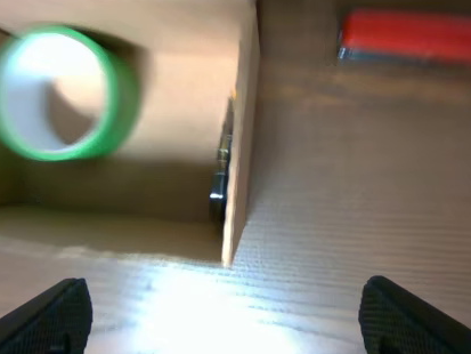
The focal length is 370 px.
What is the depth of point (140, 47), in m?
0.27
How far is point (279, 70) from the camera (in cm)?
28.2
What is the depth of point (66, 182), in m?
0.31
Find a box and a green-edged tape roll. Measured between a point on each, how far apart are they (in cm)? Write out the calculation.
Box: pixel (119, 204), depth ≈ 30.0 cm
Green-edged tape roll: pixel (50, 51), depth ≈ 26.6 cm
Difference in the image plane ≈ 12.1 cm
Depth difference = 30.0 - 26.6 = 3.4 cm
Distance = sqrt(difference in the image plane^2 + depth difference^2) = sqrt(12.1^2 + 3.4^2) = 12.6 cm
